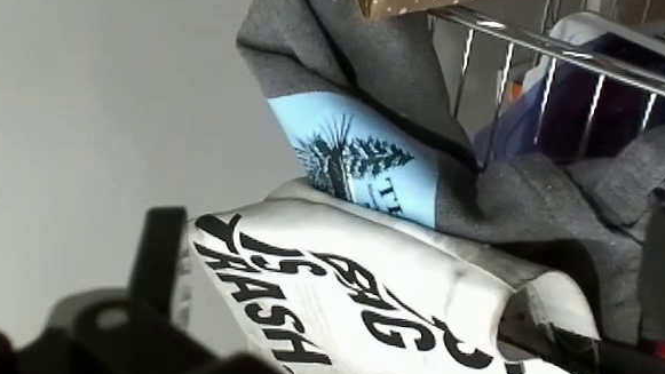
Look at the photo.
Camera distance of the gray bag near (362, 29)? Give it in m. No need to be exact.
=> Looks like 0.51m.
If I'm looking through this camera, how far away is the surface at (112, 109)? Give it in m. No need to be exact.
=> Depth: 0.87m.
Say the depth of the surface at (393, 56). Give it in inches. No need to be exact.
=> It's about 20in away.
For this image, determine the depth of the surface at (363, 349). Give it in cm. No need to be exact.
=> The camera is 64cm from the surface at (363, 349).
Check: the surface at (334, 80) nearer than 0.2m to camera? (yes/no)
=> no
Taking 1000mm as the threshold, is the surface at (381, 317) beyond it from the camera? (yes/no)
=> no
